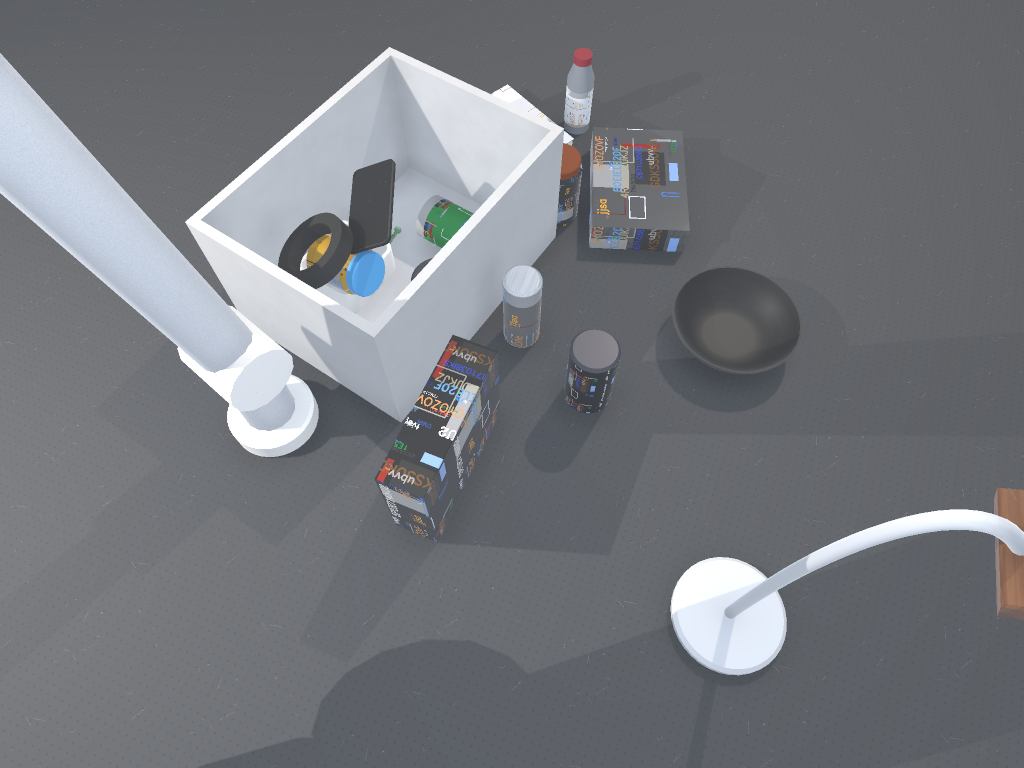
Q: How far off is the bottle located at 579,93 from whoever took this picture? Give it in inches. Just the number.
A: 46.7
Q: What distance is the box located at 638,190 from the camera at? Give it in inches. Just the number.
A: 44.5
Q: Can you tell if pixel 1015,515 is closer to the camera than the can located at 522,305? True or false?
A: True.
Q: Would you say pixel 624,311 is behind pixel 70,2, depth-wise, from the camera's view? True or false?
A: False.
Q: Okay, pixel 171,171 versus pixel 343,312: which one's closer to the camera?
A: pixel 343,312
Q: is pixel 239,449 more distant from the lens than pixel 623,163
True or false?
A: False.
